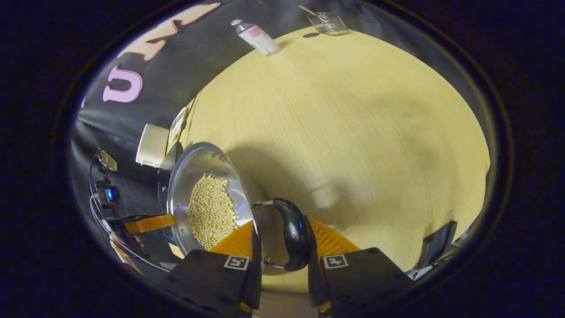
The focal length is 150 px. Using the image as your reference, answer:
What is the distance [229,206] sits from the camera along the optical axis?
21.8 cm

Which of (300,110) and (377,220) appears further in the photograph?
(300,110)

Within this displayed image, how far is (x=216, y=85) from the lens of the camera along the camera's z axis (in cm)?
42.4

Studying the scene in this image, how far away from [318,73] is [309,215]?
0.270 meters

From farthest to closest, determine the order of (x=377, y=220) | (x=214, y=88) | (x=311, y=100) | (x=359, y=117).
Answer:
1. (x=214, y=88)
2. (x=311, y=100)
3. (x=359, y=117)
4. (x=377, y=220)

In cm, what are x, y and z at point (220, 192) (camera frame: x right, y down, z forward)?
(-11.1, 6.1, 23.3)

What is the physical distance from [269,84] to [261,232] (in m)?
0.306

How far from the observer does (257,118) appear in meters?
0.257

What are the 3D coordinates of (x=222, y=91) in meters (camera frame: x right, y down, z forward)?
(-0.196, -0.260, 0.377)

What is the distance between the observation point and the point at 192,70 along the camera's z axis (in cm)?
36.9

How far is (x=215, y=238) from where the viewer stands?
213 millimetres

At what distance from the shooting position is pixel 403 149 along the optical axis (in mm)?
128

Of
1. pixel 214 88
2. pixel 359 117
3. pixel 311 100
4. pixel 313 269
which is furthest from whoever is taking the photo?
pixel 214 88

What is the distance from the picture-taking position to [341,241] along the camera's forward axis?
0.289ft

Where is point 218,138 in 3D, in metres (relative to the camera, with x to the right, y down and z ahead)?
(-0.154, -0.063, 0.309)

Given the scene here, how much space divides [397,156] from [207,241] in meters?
0.358

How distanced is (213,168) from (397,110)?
12.40 inches

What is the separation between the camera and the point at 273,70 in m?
0.278

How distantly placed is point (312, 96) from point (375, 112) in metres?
0.105

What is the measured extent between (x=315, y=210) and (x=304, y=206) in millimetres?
16

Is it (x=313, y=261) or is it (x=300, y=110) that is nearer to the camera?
(x=313, y=261)

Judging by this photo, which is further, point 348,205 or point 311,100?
point 311,100

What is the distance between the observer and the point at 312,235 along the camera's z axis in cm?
10.3
